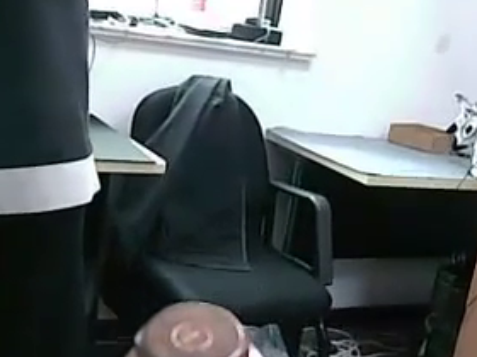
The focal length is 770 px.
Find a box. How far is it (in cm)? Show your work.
Position in the image: (418, 136)
Endpoints: (389, 129), (451, 144)
Apparent size = sqrt((451 - 389)^2 + (144 - 129)^2) = 64 px
Actual size ≈ 19.2 cm
Distance = focal length * actual size / apparent size = 770 * 19.2 / 64 = 231.0 cm
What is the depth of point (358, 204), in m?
2.205
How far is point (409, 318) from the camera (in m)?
2.535
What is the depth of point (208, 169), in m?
1.867
